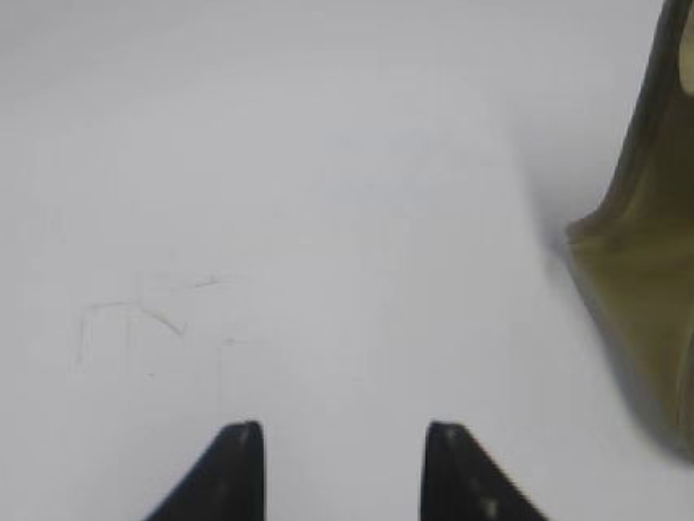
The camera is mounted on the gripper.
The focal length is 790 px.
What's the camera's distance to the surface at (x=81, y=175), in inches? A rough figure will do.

21 in

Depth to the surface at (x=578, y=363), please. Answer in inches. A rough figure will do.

17 in

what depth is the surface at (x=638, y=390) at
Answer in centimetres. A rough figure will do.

41 cm

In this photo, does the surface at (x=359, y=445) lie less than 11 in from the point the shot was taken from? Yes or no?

No

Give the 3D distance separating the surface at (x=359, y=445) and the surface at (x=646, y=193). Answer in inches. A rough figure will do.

7 in

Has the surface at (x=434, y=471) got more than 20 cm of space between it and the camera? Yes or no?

No

